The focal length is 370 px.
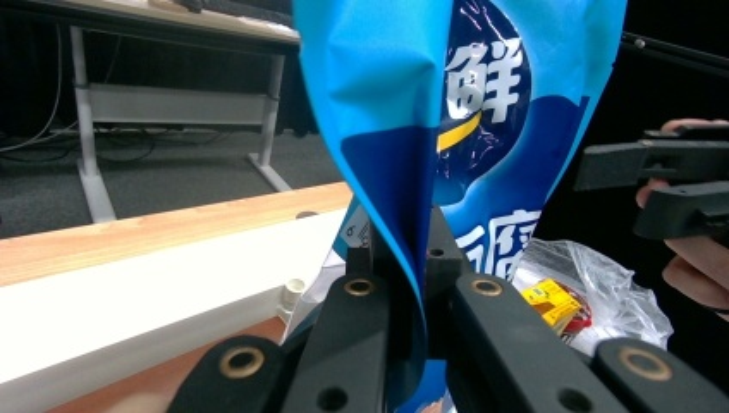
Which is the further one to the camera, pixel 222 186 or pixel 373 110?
pixel 222 186

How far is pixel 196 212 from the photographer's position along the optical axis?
0.515 m

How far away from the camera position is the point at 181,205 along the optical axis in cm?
153.7

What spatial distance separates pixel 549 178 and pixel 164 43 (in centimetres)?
194.8

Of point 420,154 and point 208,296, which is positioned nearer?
point 420,154

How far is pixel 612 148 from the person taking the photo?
0.675 feet

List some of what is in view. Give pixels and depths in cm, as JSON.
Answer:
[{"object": "pouch", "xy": [447, 129], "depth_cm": 11.3}]

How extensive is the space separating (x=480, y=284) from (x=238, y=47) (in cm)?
122.1

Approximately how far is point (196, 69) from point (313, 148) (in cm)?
82.7

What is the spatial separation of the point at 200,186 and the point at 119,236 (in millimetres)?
1329

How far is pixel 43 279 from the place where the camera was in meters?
0.347

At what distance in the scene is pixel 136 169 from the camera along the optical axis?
165.4 cm

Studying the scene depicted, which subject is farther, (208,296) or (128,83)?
(128,83)

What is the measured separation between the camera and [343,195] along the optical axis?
0.650 meters

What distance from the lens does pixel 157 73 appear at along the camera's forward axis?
1.702 metres

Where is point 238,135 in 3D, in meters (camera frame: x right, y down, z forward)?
(-0.758, -0.430, 2.226)

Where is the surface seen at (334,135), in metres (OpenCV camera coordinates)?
(-0.005, -0.012, 0.060)

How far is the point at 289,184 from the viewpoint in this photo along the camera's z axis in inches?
75.87
